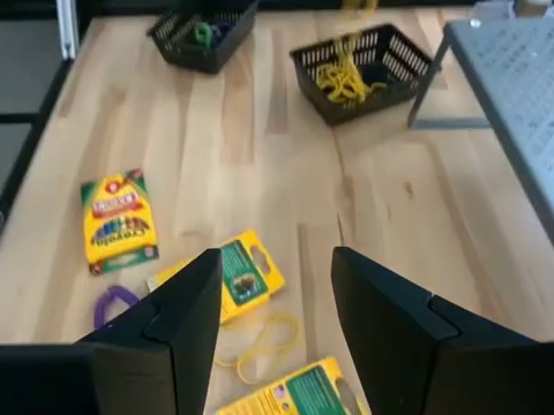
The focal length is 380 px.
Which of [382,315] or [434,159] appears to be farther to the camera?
[434,159]

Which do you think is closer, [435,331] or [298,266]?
[435,331]

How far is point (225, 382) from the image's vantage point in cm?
31.2

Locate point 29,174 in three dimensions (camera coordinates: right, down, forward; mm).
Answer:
(-295, -39, 424)

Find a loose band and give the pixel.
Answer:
[263,339]

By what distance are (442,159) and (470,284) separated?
15.4 centimetres

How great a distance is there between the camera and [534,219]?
41.0 centimetres

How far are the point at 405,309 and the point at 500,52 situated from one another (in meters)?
0.36

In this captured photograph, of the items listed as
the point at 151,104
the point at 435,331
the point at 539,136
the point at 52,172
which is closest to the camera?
the point at 435,331

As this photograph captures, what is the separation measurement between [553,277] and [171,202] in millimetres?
388

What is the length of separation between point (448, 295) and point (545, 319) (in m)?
0.08

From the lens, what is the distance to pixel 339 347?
0.33 m

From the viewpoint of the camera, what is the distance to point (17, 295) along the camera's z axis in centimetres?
34.4

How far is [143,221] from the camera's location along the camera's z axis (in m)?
0.38

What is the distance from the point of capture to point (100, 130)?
46.7cm

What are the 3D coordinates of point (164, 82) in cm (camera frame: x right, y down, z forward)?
(-16.0, -17.7, 52.0)

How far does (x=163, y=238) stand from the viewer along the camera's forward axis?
0.39m

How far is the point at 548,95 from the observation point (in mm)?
314
